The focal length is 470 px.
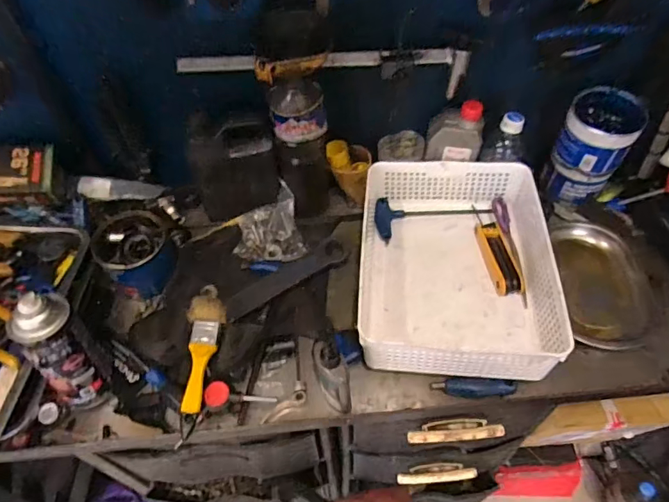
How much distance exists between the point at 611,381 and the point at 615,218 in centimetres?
28.3

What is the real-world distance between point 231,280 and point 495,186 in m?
0.438

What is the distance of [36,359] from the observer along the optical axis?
1.737ft

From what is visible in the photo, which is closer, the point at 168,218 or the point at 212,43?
the point at 212,43

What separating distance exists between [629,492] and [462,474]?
57.7cm

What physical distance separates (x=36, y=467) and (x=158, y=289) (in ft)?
2.051

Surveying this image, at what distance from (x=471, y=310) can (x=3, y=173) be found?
2.288ft

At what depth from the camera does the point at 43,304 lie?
511mm

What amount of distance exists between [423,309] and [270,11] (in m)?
0.439

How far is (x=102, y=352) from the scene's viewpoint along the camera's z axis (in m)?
0.653

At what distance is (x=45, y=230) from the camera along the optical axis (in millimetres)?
710

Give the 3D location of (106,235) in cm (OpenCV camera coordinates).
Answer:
(-32.9, -2.3, 68.1)

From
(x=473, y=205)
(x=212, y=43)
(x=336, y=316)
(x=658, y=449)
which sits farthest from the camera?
(x=658, y=449)

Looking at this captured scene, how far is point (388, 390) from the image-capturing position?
0.620m

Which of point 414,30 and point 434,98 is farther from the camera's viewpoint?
point 434,98

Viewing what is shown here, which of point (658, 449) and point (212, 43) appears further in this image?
point (658, 449)

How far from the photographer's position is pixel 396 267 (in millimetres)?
715

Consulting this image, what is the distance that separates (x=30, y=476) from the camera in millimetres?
1005

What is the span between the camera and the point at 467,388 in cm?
60.3

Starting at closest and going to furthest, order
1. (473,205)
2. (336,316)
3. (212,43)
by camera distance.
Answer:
(212,43) < (336,316) < (473,205)

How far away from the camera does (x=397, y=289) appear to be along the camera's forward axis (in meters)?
0.691

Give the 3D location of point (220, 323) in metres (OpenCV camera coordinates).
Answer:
(-0.151, 0.097, 0.629)

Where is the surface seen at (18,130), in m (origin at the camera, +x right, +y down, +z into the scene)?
(-0.458, -0.175, 0.686)
